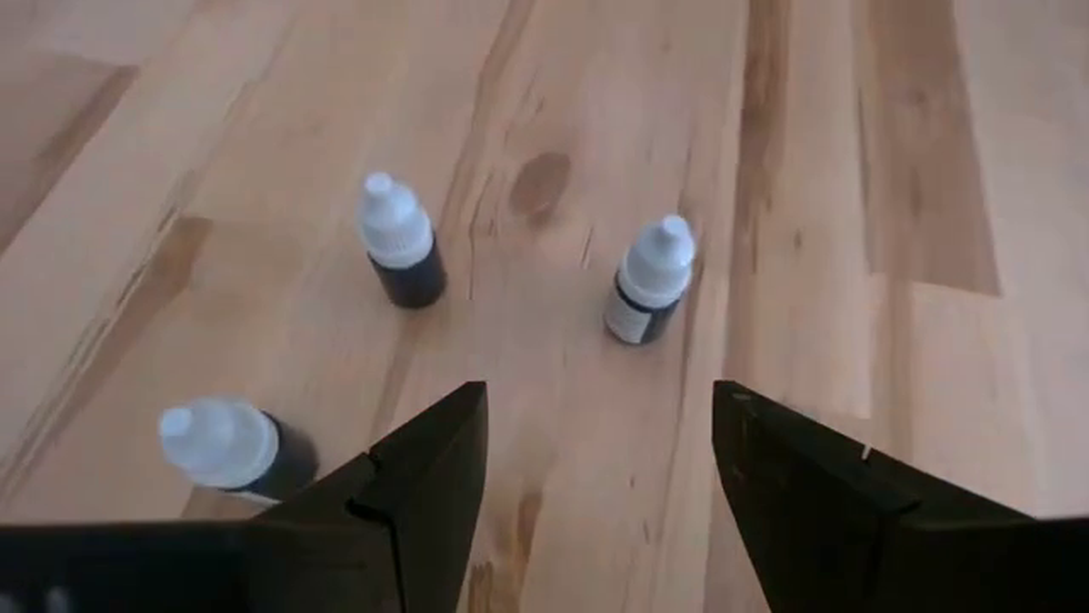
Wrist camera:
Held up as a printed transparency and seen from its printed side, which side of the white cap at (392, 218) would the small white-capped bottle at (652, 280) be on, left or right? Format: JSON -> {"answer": "right"}
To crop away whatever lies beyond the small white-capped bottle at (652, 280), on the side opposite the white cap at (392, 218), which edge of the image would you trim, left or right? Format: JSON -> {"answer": "right"}
